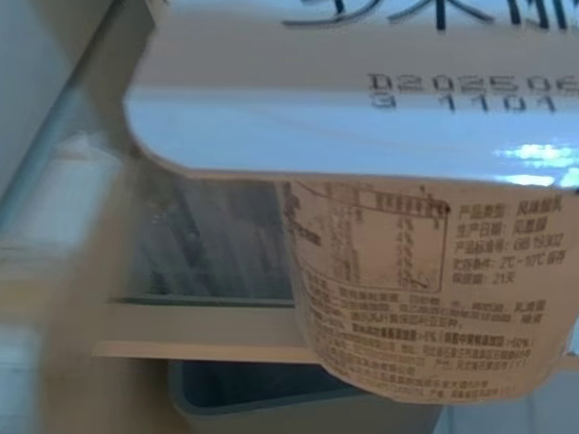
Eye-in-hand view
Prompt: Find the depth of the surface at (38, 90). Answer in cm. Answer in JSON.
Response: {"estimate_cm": 16.2}

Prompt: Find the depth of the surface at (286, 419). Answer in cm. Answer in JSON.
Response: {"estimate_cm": 21.0}

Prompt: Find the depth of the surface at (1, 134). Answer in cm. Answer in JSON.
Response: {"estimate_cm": 15.1}

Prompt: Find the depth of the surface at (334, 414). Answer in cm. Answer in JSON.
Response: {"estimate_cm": 21.2}

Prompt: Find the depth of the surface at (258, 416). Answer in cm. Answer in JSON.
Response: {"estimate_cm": 20.7}

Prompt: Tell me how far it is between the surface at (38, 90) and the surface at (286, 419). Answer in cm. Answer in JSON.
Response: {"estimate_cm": 12.0}

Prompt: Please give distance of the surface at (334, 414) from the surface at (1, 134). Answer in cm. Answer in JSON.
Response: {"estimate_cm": 12.7}

